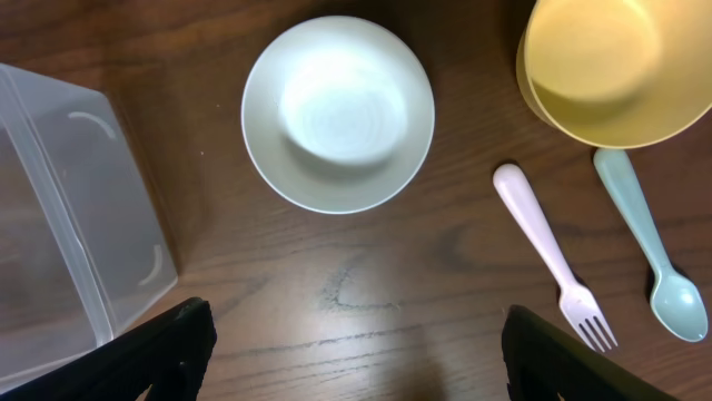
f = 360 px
Q: From the point of view of a person staring straight into this camera, is the white plastic utensil at (x=582, y=312) toward their left or right?
[A] left
[B] right
A: A
Q: If you swept your eyes up from the bottom edge of the picture, which of the yellow cup at (x=614, y=55) or the white plastic utensil at (x=582, y=312) would you come to first?
[A] the white plastic utensil
[B] the yellow cup
A: A
